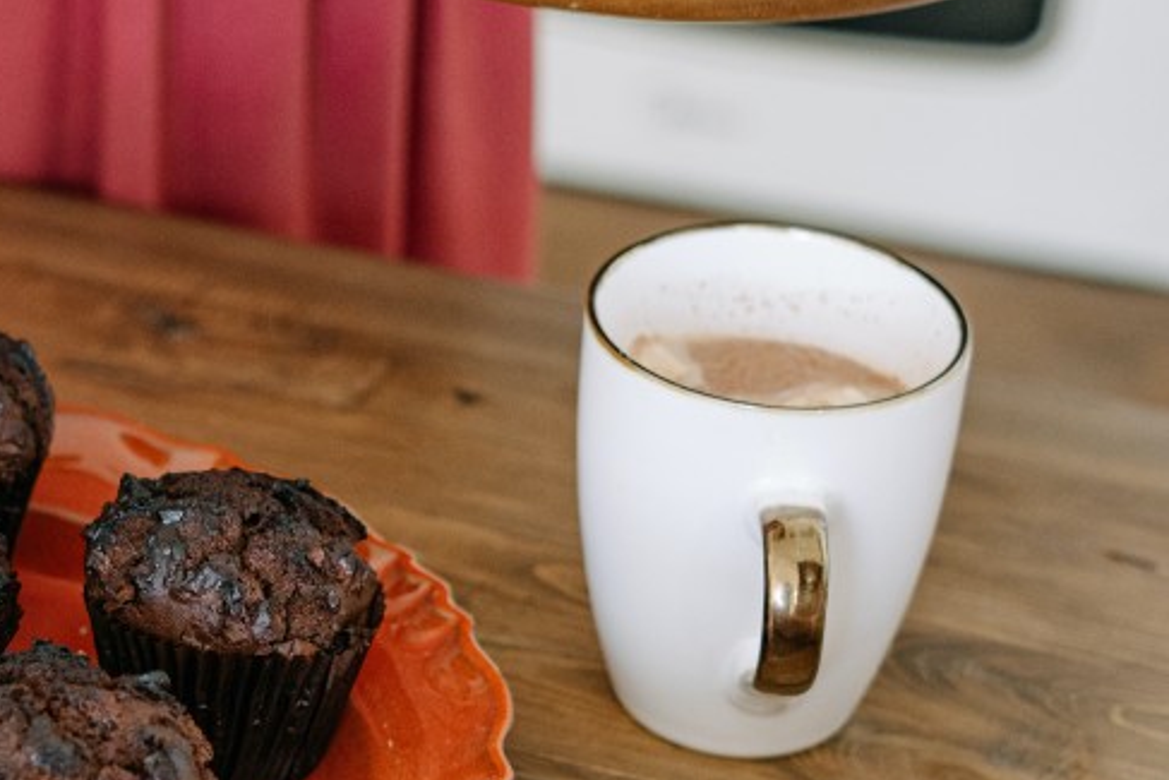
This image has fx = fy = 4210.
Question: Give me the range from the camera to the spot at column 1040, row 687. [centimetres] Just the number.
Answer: 104.3

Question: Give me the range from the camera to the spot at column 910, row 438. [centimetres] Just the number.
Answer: 95.6

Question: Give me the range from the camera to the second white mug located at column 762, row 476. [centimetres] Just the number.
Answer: 95.7

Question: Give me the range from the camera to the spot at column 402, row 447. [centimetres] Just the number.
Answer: 112.7

